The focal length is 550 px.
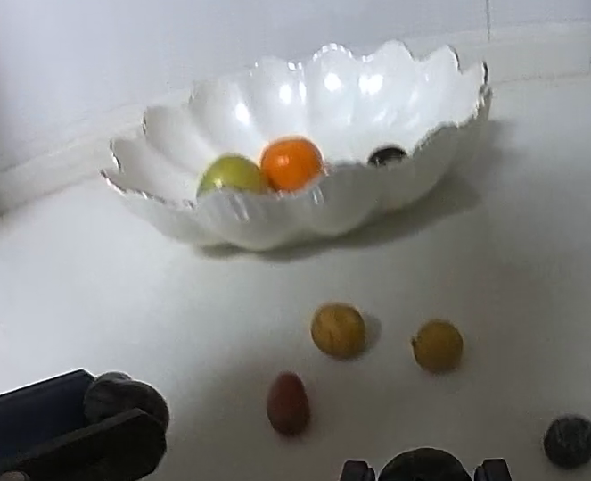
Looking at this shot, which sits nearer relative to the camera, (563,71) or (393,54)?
(393,54)

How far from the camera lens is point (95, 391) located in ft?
0.487

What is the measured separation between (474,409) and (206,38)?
1.474 feet

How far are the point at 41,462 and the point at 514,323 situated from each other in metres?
0.218

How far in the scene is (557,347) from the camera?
0.229m

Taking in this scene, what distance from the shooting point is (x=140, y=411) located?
0.453 ft

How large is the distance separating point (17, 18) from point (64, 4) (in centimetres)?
5.7

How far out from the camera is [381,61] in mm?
473

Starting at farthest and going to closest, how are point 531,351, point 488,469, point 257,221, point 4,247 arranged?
point 4,247 → point 257,221 → point 531,351 → point 488,469

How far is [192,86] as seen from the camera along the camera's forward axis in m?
0.551

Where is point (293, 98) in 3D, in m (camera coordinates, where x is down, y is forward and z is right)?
(-0.132, 0.502, -0.006)

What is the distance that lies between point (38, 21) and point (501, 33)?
0.481m

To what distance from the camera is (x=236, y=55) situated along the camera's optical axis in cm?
53.8

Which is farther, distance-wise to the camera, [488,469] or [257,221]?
[257,221]

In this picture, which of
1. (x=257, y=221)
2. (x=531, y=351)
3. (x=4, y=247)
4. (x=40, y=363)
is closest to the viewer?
(x=531, y=351)

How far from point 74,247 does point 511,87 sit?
44.2cm

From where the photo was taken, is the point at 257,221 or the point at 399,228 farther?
the point at 399,228

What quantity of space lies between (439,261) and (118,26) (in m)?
0.411

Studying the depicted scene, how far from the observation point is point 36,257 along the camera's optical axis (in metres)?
0.460

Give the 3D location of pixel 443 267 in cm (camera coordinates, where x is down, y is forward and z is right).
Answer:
(1.4, 30.0, 8.3)

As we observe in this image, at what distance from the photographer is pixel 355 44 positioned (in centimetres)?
53.4

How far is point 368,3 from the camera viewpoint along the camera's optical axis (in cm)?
51.1

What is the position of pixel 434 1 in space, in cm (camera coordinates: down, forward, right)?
(-24.6, 50.9, 12.7)
